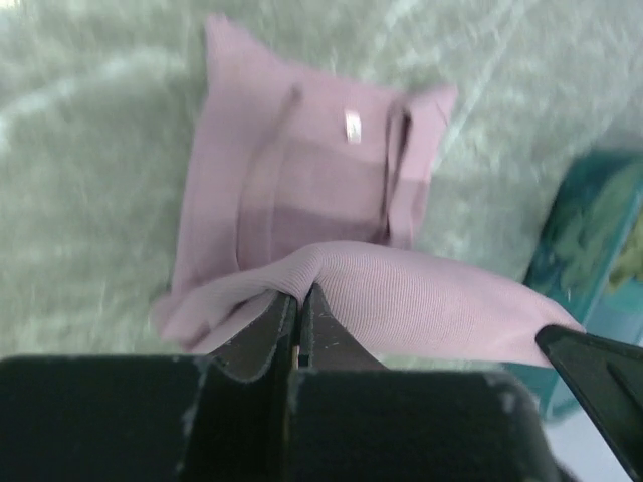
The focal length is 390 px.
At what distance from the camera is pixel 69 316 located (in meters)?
0.213

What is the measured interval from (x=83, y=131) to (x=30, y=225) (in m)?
0.053

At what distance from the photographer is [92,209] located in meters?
0.200

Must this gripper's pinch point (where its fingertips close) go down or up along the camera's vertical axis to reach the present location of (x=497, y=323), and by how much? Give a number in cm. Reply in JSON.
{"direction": "down", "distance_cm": 2.6}

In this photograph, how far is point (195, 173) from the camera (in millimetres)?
214

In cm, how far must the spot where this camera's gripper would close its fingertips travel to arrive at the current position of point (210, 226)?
10.0

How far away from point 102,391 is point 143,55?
0.649 feet

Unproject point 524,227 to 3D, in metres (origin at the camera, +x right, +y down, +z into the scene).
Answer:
(0.229, -0.018, 0.437)

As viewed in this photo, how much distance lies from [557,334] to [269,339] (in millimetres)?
203

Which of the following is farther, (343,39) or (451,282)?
(343,39)

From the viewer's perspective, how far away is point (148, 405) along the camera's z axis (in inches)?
1.23

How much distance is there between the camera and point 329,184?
0.265m

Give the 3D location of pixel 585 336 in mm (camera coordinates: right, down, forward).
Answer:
(150, 53, 220)

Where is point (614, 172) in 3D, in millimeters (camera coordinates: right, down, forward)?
(333, -81, 440)

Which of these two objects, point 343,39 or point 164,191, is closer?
point 164,191

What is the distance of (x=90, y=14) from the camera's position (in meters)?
0.171

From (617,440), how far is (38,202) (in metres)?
0.316

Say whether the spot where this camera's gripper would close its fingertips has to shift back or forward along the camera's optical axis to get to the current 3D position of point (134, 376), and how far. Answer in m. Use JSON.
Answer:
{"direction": "back", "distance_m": 0.116}

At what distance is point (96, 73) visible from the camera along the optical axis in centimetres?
18.0

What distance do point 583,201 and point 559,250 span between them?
0.198ft

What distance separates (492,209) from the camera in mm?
390

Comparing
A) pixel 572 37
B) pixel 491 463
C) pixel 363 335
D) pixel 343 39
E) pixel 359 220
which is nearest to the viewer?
pixel 491 463

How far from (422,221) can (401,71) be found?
0.409ft

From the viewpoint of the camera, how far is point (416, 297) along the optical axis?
6.92 inches

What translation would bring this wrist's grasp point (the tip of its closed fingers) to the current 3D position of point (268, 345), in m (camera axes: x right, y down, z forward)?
(-0.005, 0.005, -0.064)

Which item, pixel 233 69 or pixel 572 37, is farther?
pixel 572 37

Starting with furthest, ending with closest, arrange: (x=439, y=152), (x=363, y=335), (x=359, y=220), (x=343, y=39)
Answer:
1. (x=439, y=152)
2. (x=359, y=220)
3. (x=343, y=39)
4. (x=363, y=335)
